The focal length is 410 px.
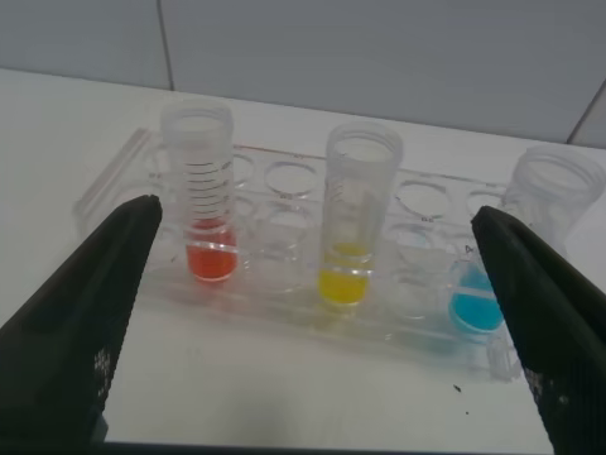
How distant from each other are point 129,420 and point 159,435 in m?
0.02

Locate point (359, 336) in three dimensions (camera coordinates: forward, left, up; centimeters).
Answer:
(24.2, -3.3, -6.4)

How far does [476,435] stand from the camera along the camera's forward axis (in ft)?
0.68

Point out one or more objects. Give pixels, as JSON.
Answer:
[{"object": "clear rack", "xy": [258, 297]}]

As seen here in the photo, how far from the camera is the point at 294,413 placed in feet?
0.69

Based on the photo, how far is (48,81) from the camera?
448 millimetres

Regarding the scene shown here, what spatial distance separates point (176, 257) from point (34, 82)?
1.102 ft

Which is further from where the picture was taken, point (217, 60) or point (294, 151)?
point (217, 60)

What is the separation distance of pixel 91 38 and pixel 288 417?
406mm

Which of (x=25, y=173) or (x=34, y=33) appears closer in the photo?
(x=25, y=173)

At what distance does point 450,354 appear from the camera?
238 millimetres

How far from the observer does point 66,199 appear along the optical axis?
32.6 cm

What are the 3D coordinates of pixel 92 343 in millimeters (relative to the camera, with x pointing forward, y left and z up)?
(78, 41, -23)

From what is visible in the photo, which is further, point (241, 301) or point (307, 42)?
point (307, 42)

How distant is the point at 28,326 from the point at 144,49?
40.0 cm

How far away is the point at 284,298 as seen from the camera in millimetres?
255

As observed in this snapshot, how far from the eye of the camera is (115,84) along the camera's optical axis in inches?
17.18

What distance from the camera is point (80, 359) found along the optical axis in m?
0.07
